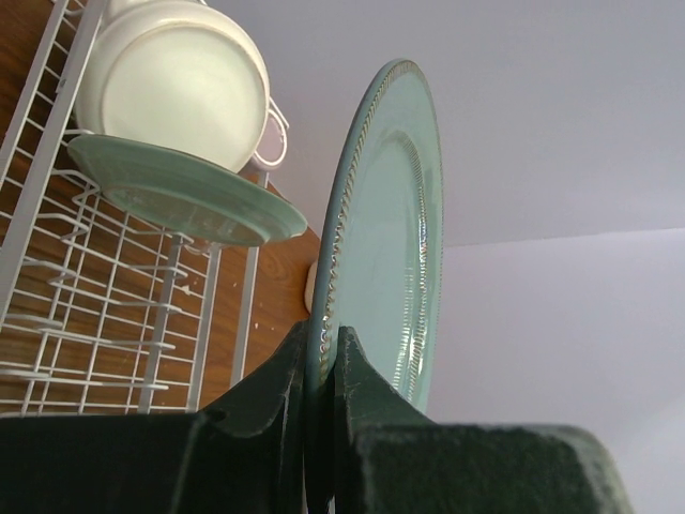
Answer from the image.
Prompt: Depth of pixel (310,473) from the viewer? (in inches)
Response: About 3.8 in

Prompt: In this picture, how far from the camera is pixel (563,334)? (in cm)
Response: About 86.6 cm

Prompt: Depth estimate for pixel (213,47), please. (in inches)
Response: About 14.4 in

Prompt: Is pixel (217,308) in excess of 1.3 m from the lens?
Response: No

